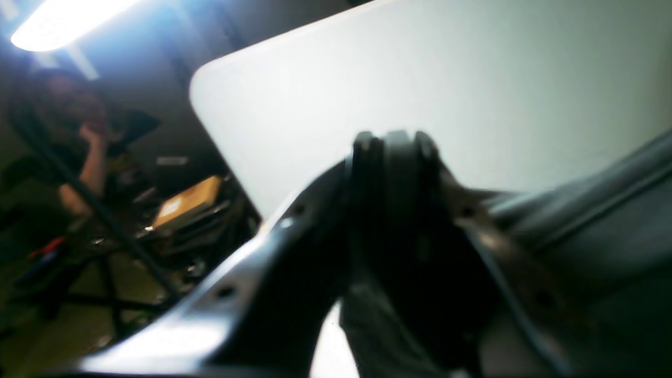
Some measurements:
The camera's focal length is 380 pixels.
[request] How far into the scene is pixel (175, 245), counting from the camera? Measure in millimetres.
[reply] 982 millimetres.
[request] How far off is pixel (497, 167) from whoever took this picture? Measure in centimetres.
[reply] 62.0 centimetres.
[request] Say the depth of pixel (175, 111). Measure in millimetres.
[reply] 1170 millimetres.
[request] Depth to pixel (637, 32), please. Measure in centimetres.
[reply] 46.0 centimetres.
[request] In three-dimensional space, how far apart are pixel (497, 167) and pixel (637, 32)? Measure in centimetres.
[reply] 27.6 centimetres.
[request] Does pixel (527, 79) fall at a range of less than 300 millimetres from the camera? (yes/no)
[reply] No.
